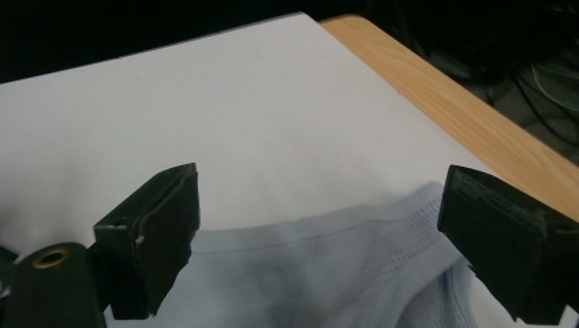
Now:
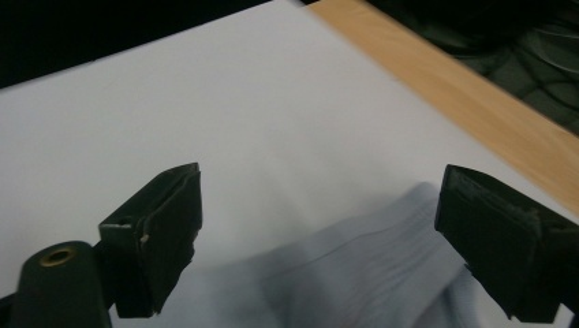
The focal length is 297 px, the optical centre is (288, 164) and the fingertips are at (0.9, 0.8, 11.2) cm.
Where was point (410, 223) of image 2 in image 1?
[415, 216]
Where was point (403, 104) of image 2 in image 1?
[406, 116]
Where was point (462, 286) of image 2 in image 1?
[459, 271]
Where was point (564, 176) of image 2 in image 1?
[551, 192]
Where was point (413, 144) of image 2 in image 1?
[414, 151]
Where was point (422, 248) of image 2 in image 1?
[425, 238]
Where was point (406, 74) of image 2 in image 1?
[409, 90]
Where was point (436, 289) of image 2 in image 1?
[435, 271]
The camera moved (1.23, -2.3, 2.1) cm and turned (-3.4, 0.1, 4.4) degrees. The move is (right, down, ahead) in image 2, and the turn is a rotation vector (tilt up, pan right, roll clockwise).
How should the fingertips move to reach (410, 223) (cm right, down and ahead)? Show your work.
Same point in image 1: (415, 216)
Lens distortion: small
With the camera's turn undone = (415, 216) rotated by (3.4, -0.1, -4.4) degrees = (416, 188)
Shift in y = 188 - 223 = -35 px
Pixels from centre = 188 - 164 = 24 px
Depth = (focal length * move down - pixels from centre * move ahead) / shift = (297 * (-2.3) - 24 * 2.1) / (-35) = (-683.1 - 50.4) / (-35) = -733.5 / (-35) = 21.0 cm
Right of the camera = (x - centre x) * depth / focal length = (410 - 288) * 21.0 / 297 = 8.6 cm
Down from the camera = (y - centre y) * depth / focal length = (223 - 164) * 21.0 / 297 = 4.2 cm
From the fingertips = (right, down, depth) - fingertips = (8.6, 4.2, 21.0) - (0.9, 0.8, 11.2) = (7.7, 3.4, 9.8) cm
Between the fingers? no
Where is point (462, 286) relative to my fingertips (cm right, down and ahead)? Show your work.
Same point in image 1: (459, 271)
Lens distortion: small
With the camera's turn undone = (459, 271) rotated by (3.4, -0.1, -4.4) degrees = (462, 238)
Shift in y = 238 - 286 = -48 px
Pixels from centre = 238 - 164 = 74 px
Depth = (focal length * move down - pixels from centre * move ahead) / shift = (297 * (-2.3) - 74 * 2.1) / (-48) = (-683.1 - 155.4) / (-48) = -838.5 / (-48) = 17.5 cm
Right of the camera = (x - centre x) * depth / focal length = (462 - 288) * 17.5 / 297 = 10.3 cm
Down from the camera = (y - centre y) * depth / focal length = (286 - 164) * 17.5 / 297 = 7.2 cm
From the fingertips = (right, down, depth) - fingertips = (10.3, 7.2, 17.5) - (0.9, 0.8, 11.2) = (9.4, 6.4, 6.3) cm
Between the fingers? no
